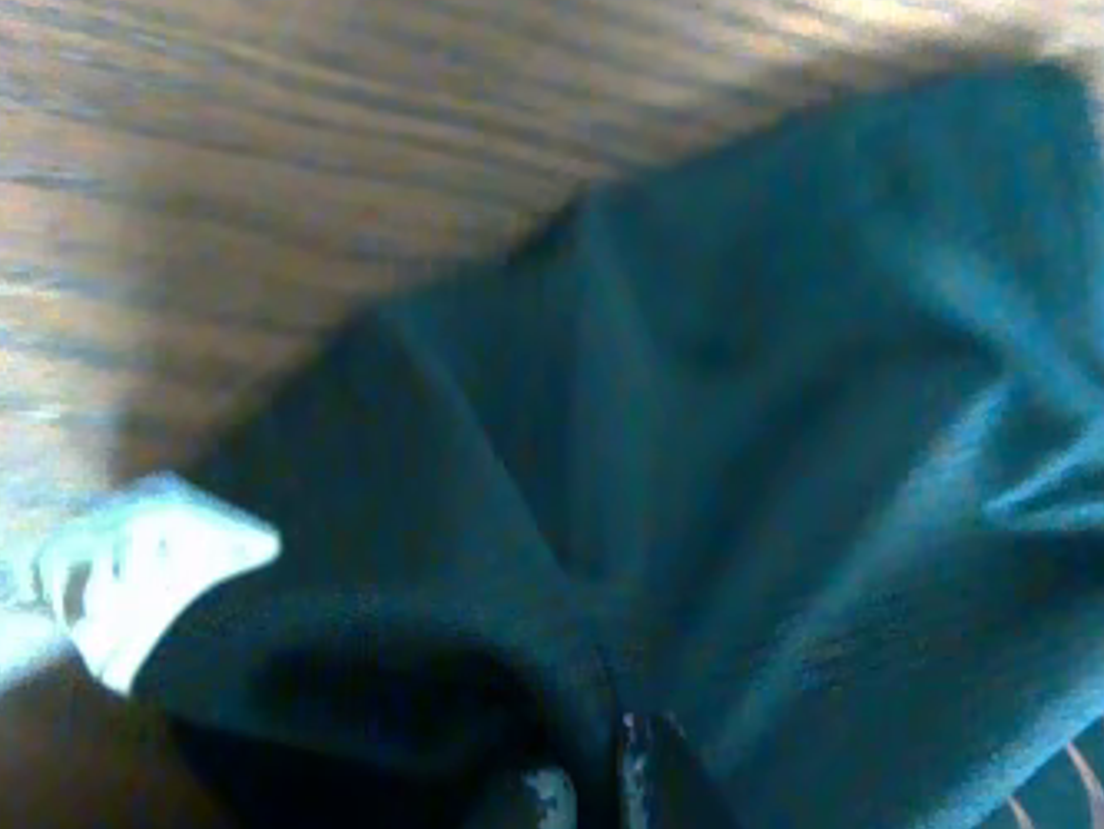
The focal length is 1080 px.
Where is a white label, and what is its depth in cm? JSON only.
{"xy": [167, 538], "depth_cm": 14.2}
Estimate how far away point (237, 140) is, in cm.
15.0
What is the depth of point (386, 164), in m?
0.155
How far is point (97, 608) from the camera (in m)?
0.141
